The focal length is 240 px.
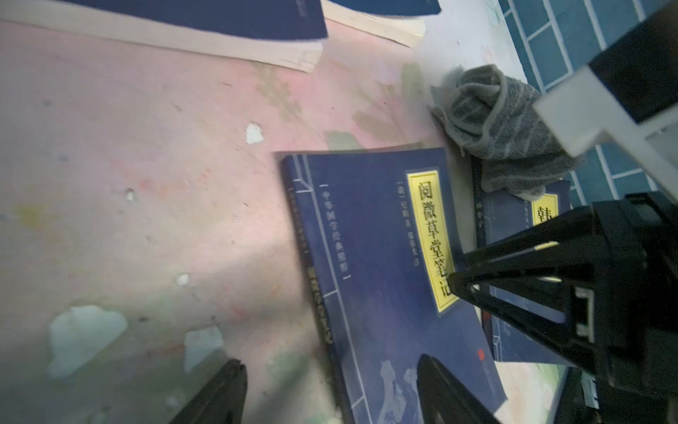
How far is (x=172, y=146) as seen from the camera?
0.322 feet

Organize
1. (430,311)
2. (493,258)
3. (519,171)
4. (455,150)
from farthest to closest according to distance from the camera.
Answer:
(455,150) > (519,171) > (493,258) > (430,311)

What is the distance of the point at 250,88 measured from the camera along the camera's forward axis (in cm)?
12.2

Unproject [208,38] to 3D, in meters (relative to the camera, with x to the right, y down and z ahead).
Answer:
(-0.055, -0.079, 0.106)

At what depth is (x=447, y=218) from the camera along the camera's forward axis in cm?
18.1

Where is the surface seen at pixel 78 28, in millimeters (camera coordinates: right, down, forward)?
(-93, -69, 88)

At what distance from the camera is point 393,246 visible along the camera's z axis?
0.143 metres

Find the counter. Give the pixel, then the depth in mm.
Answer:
[128, 147], 90 mm

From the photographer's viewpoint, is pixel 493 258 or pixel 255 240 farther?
pixel 493 258

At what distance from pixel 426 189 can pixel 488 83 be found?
154 mm

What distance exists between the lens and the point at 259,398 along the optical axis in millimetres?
98

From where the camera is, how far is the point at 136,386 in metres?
0.079

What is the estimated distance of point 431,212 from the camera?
0.560 ft

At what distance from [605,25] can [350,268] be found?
581 millimetres

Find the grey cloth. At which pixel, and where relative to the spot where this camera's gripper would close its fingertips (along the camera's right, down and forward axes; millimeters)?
[502, 128], offset (147, -129, 108)

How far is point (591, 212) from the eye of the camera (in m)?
0.130

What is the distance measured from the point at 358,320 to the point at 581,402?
1.048 ft
